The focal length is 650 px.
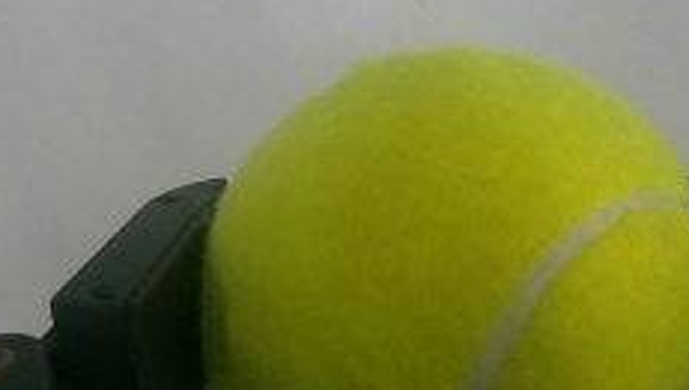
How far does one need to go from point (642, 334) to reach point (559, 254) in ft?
0.04

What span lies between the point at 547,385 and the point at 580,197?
0.063ft

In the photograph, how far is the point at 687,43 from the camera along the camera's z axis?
0.15m

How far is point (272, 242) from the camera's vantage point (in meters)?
0.07

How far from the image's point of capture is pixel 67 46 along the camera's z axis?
6.64 inches

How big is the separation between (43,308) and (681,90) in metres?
0.17

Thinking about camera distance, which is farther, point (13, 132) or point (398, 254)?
point (13, 132)

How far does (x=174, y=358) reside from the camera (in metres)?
0.08

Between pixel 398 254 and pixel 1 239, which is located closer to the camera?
pixel 398 254

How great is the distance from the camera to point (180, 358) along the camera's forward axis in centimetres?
7.9

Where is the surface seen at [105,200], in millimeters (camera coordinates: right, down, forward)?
(-58, 2, 165)

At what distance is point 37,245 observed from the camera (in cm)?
16.6

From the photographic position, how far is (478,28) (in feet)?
0.52

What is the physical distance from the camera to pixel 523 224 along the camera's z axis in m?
0.06

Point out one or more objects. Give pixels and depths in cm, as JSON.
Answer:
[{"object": "ball", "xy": [463, 311], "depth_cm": 6.2}]

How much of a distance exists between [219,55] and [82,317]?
105 millimetres

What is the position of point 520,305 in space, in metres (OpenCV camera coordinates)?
(0.017, 0.011, 0.062)
